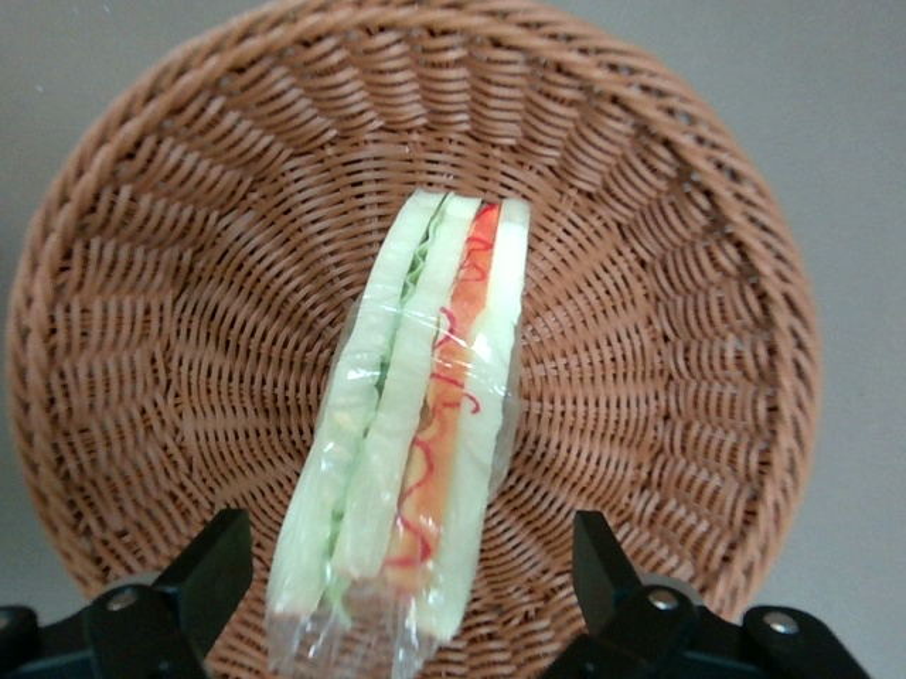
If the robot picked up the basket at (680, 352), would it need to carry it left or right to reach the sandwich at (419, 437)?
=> Left.
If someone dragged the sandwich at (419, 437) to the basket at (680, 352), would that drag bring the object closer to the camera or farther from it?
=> Farther.
